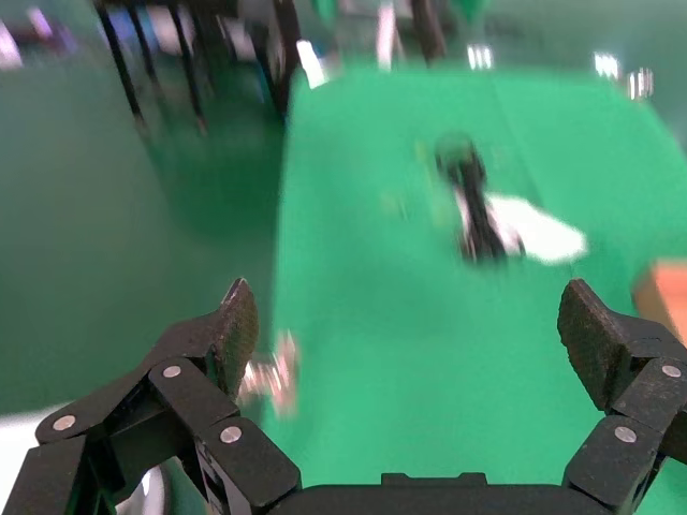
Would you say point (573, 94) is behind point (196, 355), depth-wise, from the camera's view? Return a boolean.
True
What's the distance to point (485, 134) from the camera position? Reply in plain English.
Looks like 26.4 in.
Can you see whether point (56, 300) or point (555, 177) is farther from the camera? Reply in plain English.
Point (56, 300) is further away.
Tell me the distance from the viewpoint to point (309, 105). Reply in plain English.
It's about 27.8 in away.
